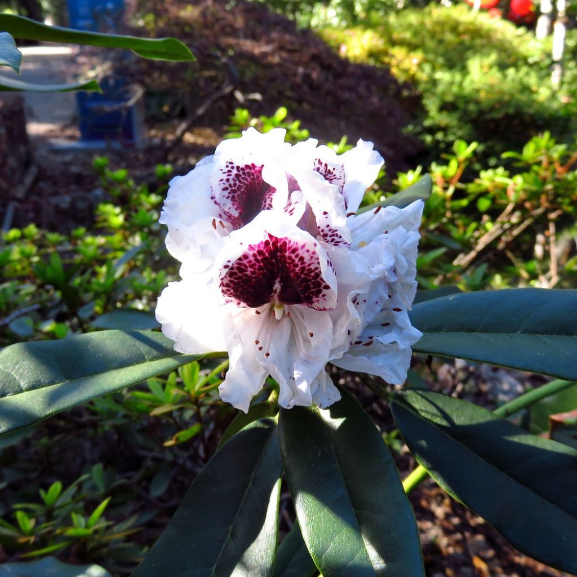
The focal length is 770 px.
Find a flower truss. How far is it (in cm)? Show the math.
Pixel: (290, 267)
Edge pixels: (209, 156), (391, 382)
Span in the image = sqrt((391 - 209)^2 + (382 - 156)^2) = 290 px
True span ≈ 13.4 cm
Distance from the camera = focal length * true span / span in the image = 770 * 13.4 / 290 = 35.6 cm
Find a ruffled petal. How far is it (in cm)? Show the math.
Pixel: (275, 266)
Edge pixels: (220, 253), (336, 280)
Span in the image = sqrt((336 - 220)^2 + (280 - 253)^2) = 119 px
True span ≈ 5.3 cm
Distance from the camera = focal length * true span / span in the image = 770 * 5.3 / 119 = 34.3 cm
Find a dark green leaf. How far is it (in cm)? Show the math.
Pixel: (405, 195)
Edge pixels: (359, 213), (432, 185)
Span in the image = sqrt((432 - 359)^2 + (213 - 185)^2) = 78 px
True span ≈ 4.9 cm
Distance from the camera = focal length * true span / span in the image = 770 * 4.9 / 78 = 48.4 cm
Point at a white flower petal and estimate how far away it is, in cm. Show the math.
Pixel: (192, 316)
Edge pixels: (176, 283), (209, 352)
Span in the image = sqrt((209 - 176)^2 + (352 - 283)^2) = 76 px
True span ≈ 3.6 cm
Distance from the camera = focal length * true span / span in the image = 770 * 3.6 / 76 = 36.5 cm
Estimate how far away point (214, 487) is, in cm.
38.1
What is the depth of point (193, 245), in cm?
35.8
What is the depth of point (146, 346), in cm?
38.0
